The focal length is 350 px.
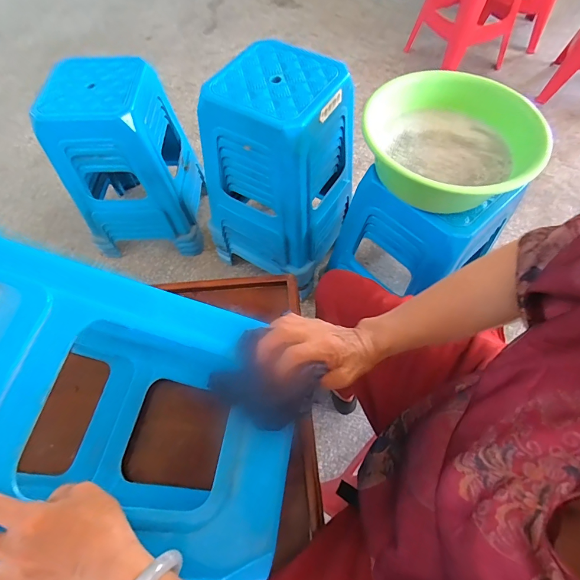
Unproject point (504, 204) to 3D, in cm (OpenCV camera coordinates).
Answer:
(44.9, -17.9, 73.6)

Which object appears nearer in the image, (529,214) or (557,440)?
(557,440)

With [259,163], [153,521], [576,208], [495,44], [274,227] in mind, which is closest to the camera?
[153,521]

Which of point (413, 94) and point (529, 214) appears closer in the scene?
point (413, 94)

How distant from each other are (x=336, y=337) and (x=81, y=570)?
30.9 cm

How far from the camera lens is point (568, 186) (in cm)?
154.7

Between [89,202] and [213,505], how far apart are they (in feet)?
3.640

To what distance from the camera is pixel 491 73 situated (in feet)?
6.819

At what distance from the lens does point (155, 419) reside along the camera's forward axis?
0.680m

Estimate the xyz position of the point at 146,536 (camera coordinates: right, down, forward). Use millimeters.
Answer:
(-137, 237, 337)

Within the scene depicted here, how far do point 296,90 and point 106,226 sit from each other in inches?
33.09

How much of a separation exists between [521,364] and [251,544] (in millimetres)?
313

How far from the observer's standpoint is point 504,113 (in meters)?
0.730

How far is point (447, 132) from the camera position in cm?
75.0

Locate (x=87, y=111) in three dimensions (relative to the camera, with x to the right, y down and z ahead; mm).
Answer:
(-524, -462, 911)

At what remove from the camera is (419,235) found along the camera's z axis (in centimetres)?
75.6

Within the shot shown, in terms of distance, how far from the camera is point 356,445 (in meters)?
1.029

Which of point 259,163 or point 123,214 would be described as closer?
point 259,163

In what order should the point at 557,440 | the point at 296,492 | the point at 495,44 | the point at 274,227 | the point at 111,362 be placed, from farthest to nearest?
1. the point at 495,44
2. the point at 274,227
3. the point at 111,362
4. the point at 296,492
5. the point at 557,440

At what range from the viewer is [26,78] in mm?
1942

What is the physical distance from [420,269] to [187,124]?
1.370 metres

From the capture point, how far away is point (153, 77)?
1.042 m

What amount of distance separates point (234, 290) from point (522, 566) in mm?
670
